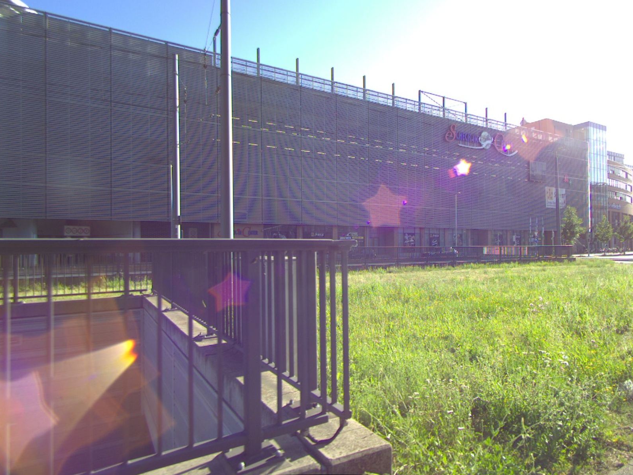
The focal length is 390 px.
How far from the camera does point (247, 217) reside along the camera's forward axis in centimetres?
4670

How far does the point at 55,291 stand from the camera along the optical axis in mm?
11947

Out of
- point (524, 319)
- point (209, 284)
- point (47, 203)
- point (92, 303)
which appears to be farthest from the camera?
point (47, 203)

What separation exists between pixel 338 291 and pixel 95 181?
3744 cm

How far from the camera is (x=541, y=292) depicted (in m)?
9.37

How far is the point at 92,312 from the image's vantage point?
328 inches

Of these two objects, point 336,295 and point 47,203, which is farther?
point 47,203

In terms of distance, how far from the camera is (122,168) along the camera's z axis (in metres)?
40.5

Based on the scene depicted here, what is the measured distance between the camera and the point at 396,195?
5850 centimetres

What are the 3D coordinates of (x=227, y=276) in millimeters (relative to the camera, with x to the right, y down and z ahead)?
(-825, 353, 3656)

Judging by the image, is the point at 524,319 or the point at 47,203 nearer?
the point at 524,319

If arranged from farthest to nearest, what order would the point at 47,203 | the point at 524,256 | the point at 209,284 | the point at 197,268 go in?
the point at 47,203
the point at 524,256
the point at 197,268
the point at 209,284

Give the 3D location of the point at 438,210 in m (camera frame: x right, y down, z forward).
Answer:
(20.02, -4.21, 62.91)

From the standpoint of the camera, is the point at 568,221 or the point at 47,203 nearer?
the point at 47,203

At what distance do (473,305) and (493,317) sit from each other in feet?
3.99

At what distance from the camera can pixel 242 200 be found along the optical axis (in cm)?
4677

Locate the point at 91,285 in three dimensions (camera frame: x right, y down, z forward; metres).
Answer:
(-8.46, 1.75, 14.93)

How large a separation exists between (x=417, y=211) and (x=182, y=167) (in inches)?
1373

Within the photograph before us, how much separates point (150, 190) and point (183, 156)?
493 centimetres

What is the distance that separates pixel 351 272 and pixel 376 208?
3825 cm

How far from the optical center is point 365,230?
55.7 meters

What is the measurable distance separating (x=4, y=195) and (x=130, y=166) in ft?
35.4

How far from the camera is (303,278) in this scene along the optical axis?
7.56 ft
